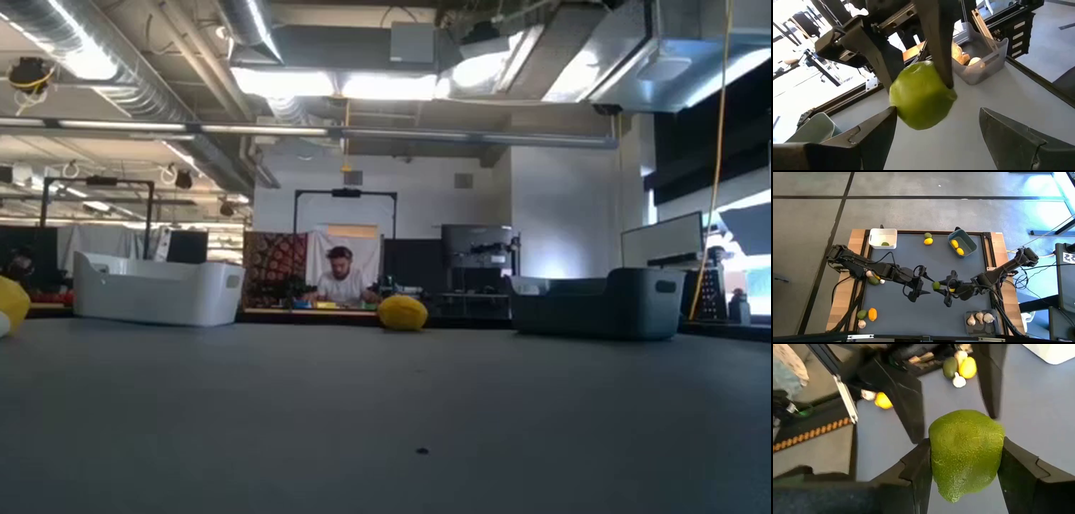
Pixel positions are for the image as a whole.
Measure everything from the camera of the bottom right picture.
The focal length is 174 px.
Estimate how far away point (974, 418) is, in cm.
10.1
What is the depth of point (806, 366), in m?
2.00
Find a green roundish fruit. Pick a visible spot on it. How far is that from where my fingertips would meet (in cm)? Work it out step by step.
Where the fingertips would meet: pixel (957, 449), depth ≈ 10.9 cm
Green roundish fruit: pixel (966, 450), depth ≈ 9.0 cm
Ahead = object depth - fingertip depth = 9.0 - 10.9 = -1.9 cm
Right of the fingertips ≈ 0.2 cm
Down from the fingertips ≈ -0.2 cm
Distance = √(ahead² + right² + down²) = √((-1.9)² + 0.2² + (-0.2)²) = 1.9 cm
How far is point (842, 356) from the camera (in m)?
0.52
